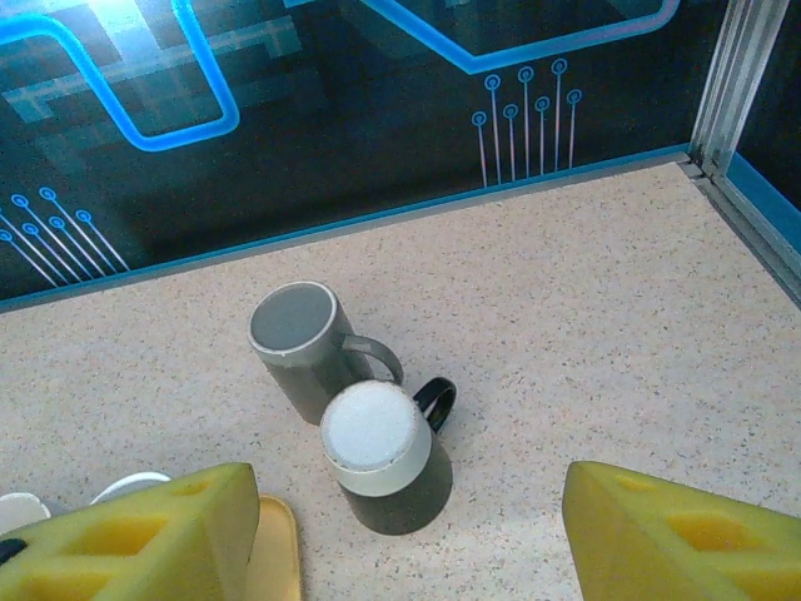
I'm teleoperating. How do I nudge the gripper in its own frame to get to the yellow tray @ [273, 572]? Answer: Left: 0.100 meters, down: 0.274 meters, forward: 0.173 meters.
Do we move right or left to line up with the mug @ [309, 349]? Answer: Left.
